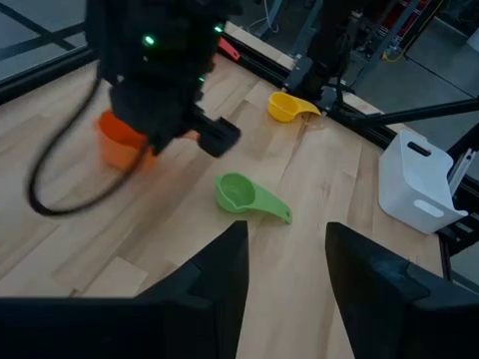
State which way the white basket near (414, 193) must move sideways for it to be horizontally centred in the photo.
Answer:
left
right or left: where does the green cup have to go to get to the white basket near (414, 193)?
Answer:
right
The gripper's maximum opening is 10 cm. Is the white basket near (414, 193) narrow enough to go between the fingers? Answer yes or no.
Answer:
no
